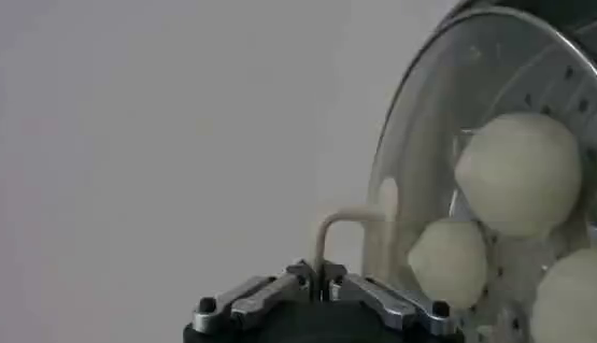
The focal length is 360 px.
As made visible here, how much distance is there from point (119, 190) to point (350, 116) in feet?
1.12

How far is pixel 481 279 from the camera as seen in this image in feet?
0.86

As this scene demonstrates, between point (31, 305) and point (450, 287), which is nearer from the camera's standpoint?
point (450, 287)

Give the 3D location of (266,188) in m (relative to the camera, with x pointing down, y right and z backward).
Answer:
(0.025, -0.046, -0.505)

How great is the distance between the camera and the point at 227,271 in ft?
1.65

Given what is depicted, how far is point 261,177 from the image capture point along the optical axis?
0.51 m

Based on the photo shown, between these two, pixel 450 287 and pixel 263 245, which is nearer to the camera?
pixel 450 287

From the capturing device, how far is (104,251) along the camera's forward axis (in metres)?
0.49

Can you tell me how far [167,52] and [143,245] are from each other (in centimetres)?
27.4

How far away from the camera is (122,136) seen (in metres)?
0.49

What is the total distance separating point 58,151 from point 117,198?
0.10 metres

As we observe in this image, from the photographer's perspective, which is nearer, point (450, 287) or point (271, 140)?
point (450, 287)

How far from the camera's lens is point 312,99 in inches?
20.04

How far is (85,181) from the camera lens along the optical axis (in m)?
0.49

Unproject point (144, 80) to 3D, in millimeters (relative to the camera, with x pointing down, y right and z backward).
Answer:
(-127, -215, -496)

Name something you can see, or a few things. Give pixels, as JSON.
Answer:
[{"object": "cover", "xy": [428, 142]}, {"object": "steamed baozi", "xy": [519, 173]}]

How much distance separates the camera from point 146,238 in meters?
0.50

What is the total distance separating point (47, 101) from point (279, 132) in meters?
0.32
